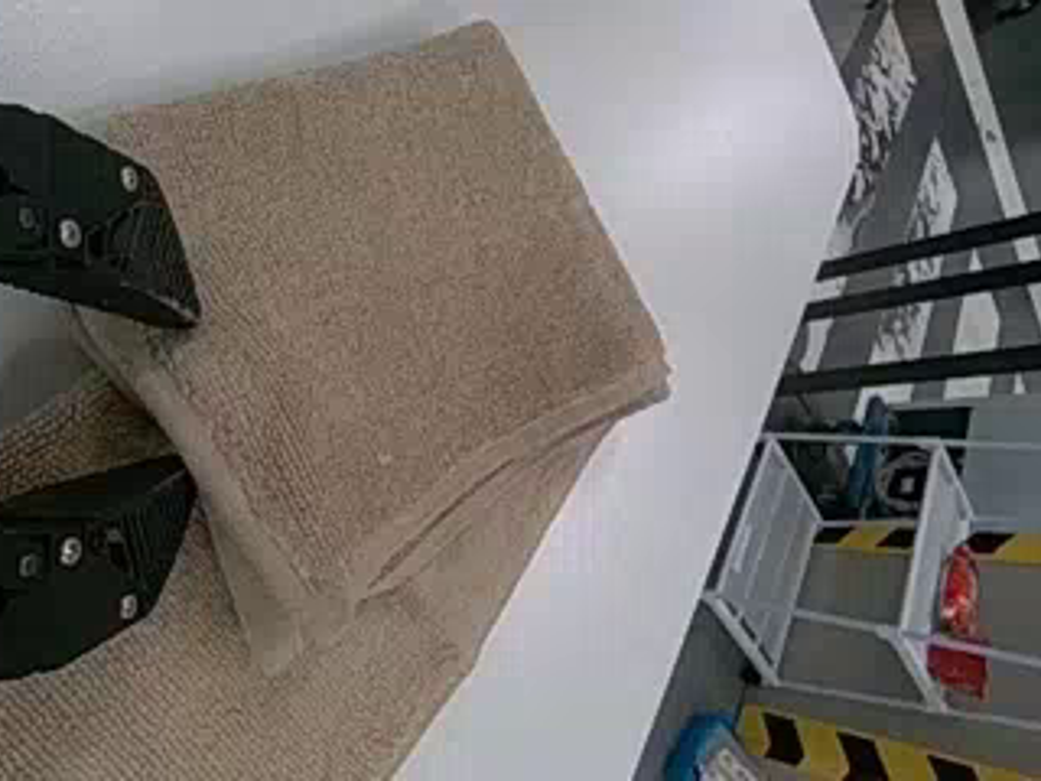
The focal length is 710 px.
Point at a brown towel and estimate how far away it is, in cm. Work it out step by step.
Position in the image: (424, 336)
Endpoints: (238, 88), (475, 522)
Size in the image = √((475 - 238)² + (522 - 88)²) = 494 px
Real size ≈ 16.5 cm
Depth = focal length · real size / size in the image = 710 · 16.5 / 494 = 23.7 cm
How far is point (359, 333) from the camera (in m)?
0.233
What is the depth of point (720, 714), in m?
1.743
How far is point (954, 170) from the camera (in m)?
3.799
